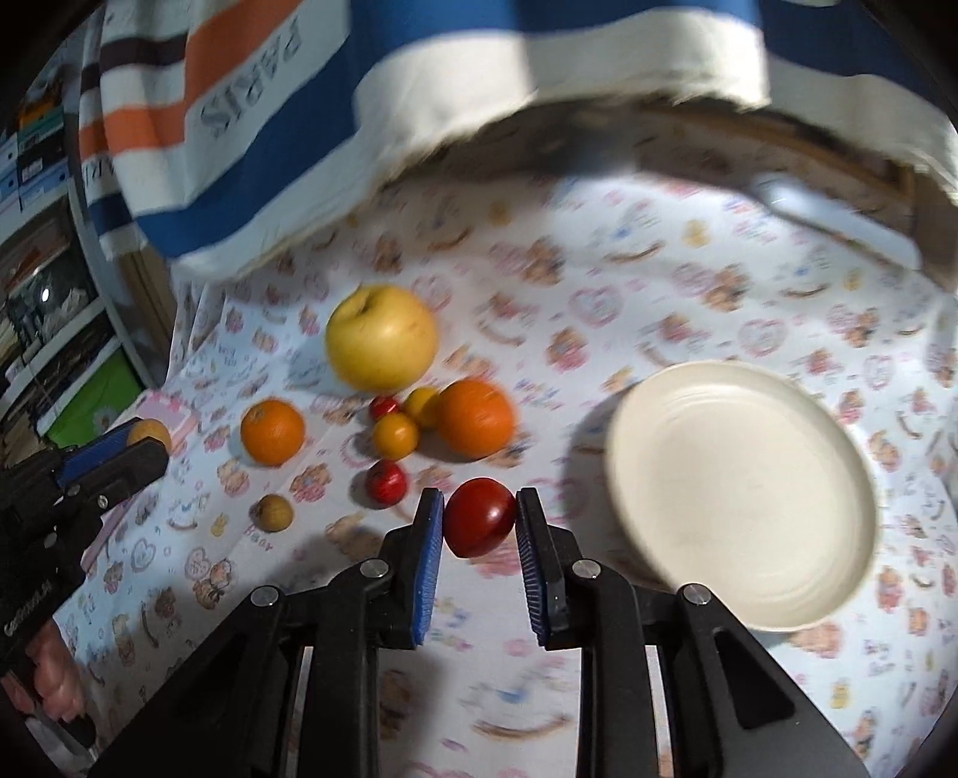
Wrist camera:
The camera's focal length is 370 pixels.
In terms of distance to the camera, between the cream plate and the yellow apple the larger belongs to the yellow apple.
The cloth at (244, 171) and the yellow apple at (381, 333) are 19.3 centimetres apart.
The cloth at (244, 171) sits 21.0 centimetres from the camera.
